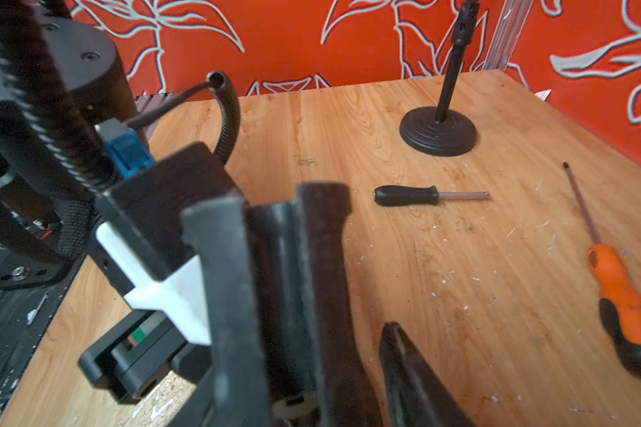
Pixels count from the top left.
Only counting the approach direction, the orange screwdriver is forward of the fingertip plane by 8.6 centimetres.
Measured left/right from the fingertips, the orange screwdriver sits 23.9 centimetres right.
